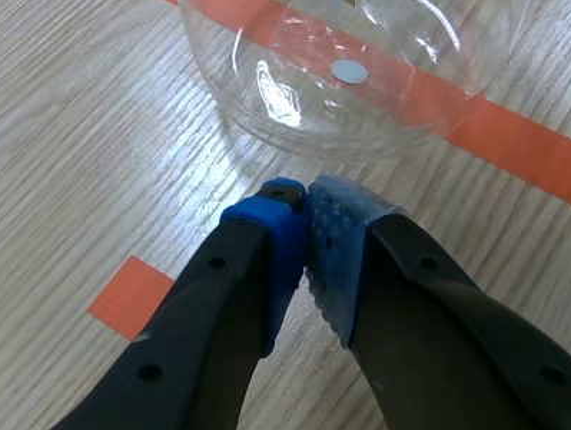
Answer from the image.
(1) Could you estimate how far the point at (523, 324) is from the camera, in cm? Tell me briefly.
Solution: It's roughly 7.7cm from the lens.
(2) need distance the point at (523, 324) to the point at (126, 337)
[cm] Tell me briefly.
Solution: About 10.7cm, straight-line.
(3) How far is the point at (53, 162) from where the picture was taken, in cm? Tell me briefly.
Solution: Roughly 17.9cm from the viewpoint.
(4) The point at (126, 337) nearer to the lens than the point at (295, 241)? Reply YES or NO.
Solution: NO
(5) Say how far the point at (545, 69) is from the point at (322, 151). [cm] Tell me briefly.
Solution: 7.5cm or so.
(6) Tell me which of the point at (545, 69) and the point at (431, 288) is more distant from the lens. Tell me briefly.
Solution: That would be the point at (545, 69).
